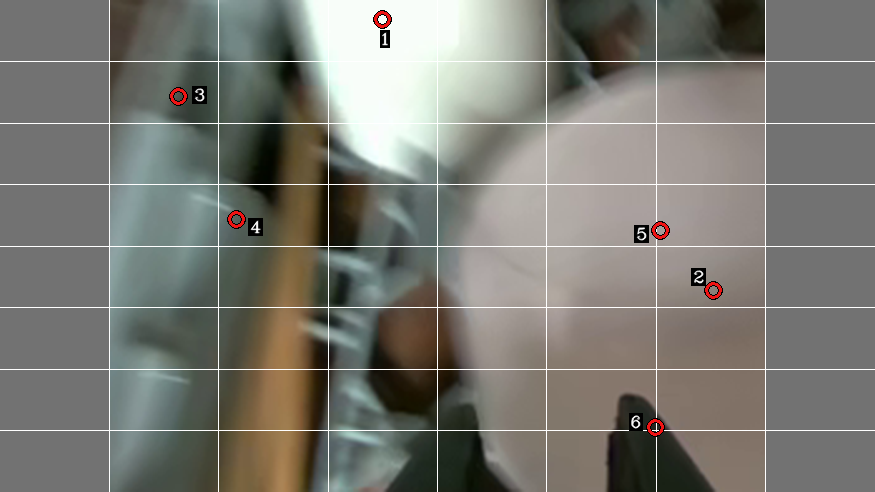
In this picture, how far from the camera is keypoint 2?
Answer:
158 mm.
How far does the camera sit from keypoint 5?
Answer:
165 mm.
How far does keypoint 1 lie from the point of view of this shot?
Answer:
185 mm.
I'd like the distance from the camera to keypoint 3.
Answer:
173 mm.
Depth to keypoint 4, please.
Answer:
205 mm.
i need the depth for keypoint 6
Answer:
83 mm.
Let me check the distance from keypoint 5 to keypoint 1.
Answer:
79 mm.
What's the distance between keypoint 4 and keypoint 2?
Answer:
114 mm.
